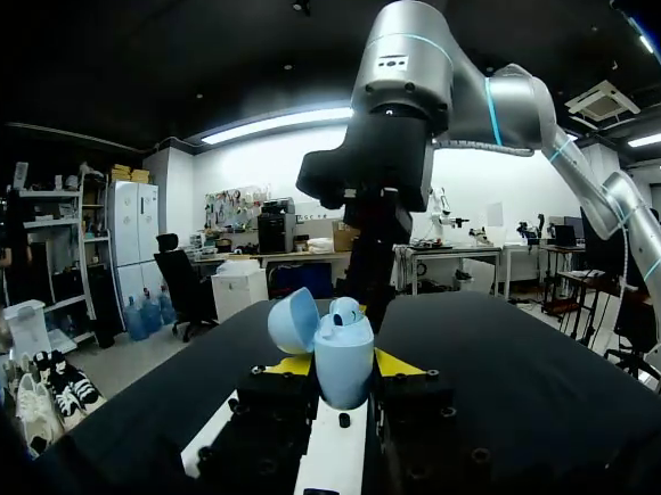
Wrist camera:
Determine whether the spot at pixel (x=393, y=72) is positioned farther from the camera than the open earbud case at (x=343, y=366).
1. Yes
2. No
1. Yes
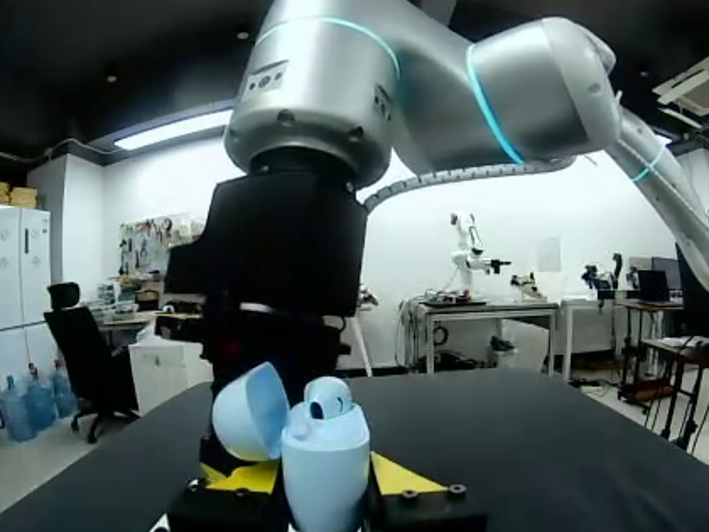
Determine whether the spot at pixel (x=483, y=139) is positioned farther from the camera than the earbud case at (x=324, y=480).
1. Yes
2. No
1. Yes
